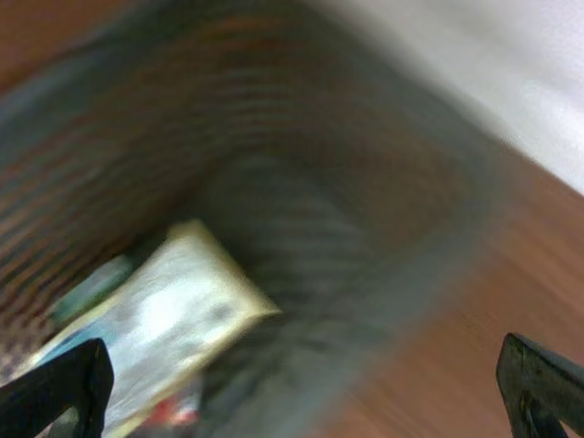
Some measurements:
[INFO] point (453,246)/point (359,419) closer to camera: point (359,419)
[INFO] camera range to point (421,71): 0.577 m
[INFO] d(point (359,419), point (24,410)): 0.456 m
